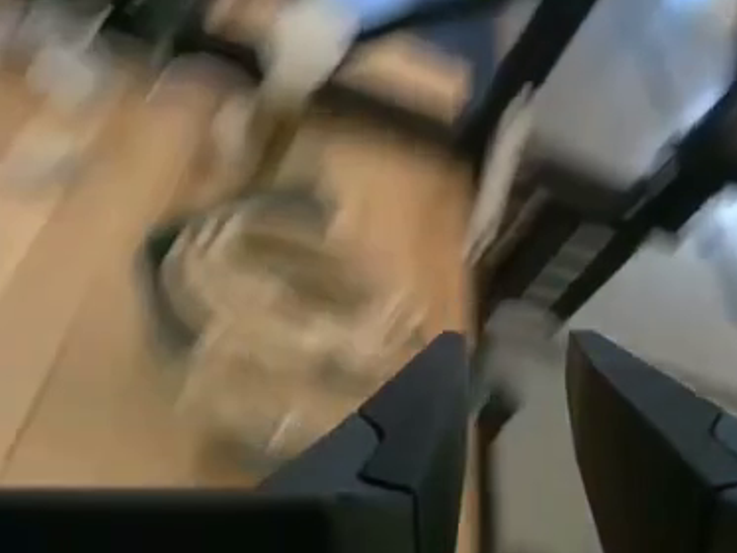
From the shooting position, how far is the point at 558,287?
75.1 centimetres

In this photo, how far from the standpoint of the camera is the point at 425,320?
54.6 centimetres

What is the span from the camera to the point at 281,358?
13.65 inches

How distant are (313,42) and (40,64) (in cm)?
24.6

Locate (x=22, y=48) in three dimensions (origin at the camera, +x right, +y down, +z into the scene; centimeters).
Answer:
(-28.4, -19.1, 56.9)

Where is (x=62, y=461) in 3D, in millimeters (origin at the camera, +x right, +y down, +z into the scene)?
(-168, 103, 388)

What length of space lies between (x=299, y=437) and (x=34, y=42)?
44.1cm

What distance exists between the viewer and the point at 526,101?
0.585m

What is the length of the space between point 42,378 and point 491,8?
42.7 cm

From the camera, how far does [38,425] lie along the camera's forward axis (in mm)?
396

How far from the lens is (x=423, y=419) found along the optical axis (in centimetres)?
7.3

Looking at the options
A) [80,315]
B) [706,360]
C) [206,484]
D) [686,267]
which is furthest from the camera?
[686,267]

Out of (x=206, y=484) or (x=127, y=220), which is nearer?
(x=206, y=484)

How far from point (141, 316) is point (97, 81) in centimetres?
24.0

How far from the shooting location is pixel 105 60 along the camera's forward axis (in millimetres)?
600

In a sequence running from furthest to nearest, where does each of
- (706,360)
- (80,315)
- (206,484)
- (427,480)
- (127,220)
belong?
(706,360), (127,220), (80,315), (206,484), (427,480)

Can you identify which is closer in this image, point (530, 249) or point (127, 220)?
point (127, 220)

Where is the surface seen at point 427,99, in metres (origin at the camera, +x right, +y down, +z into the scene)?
(0.071, -0.208, 0.744)

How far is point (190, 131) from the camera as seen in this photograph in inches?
23.32

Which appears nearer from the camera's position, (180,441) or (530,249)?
(180,441)

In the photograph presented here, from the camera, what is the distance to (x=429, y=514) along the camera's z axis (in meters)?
0.065

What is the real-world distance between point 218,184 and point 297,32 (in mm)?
144

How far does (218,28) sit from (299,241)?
305mm
